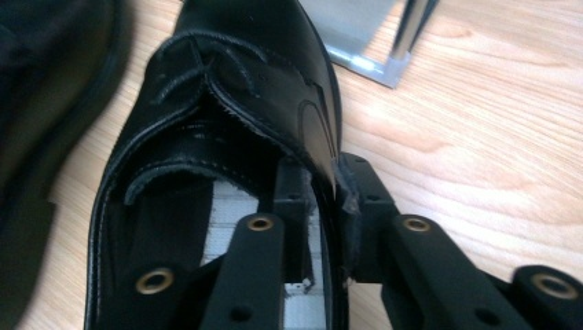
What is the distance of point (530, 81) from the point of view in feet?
0.671

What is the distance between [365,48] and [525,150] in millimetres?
126

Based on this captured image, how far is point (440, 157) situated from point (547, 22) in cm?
14.5

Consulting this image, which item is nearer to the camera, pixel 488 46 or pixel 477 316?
pixel 477 316

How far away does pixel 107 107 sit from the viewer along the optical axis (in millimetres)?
217

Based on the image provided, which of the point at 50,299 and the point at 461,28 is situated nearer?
the point at 50,299

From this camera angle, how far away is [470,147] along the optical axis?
0.190m

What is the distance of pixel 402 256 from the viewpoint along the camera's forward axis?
65 millimetres

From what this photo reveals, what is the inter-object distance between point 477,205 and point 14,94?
0.953 ft

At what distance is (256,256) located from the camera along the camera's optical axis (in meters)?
0.062

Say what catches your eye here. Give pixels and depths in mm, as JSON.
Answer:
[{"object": "rack", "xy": [369, 32], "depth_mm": 227}]

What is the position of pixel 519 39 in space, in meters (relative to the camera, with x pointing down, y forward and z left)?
(-0.092, 0.218, -0.168)

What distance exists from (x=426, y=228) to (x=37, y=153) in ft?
0.778

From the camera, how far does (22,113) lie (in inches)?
7.42

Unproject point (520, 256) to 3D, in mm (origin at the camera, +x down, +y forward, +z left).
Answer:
(51, 164, -127)

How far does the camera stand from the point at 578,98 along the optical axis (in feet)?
0.650

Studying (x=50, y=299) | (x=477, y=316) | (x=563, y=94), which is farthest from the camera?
(x=563, y=94)

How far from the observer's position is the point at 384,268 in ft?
0.253
